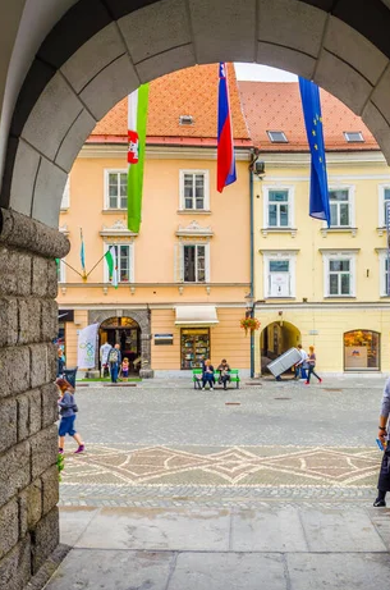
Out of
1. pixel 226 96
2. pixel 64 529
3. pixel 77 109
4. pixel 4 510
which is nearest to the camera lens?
pixel 4 510

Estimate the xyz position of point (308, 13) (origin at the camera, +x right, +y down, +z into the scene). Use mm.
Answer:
(823, -2033, 4477)

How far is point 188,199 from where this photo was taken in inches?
1050

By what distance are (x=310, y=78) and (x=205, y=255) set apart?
21.0 metres

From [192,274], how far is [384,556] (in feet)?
71.3

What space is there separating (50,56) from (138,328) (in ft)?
76.0

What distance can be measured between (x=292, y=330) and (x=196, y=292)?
4.97 meters

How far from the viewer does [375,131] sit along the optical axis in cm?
527

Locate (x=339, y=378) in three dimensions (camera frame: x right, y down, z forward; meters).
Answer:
(6.05, 3.48, 25.75)

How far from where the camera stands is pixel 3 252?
13.4 ft

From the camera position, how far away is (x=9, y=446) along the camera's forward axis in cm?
413

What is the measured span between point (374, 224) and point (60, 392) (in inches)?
775

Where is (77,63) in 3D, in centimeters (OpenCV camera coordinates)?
(-86, -169, 452)

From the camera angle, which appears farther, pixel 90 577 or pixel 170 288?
pixel 170 288

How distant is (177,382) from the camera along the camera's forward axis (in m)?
24.5

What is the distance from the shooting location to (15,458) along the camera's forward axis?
4.24 m

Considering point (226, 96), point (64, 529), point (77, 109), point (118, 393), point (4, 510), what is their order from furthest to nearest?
point (118, 393) > point (226, 96) > point (64, 529) > point (77, 109) > point (4, 510)

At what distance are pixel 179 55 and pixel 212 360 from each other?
71.6ft

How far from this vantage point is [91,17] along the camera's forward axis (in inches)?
173

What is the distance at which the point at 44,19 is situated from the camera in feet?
13.5

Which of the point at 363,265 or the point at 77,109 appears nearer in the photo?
the point at 77,109

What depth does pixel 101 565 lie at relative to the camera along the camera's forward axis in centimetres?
494
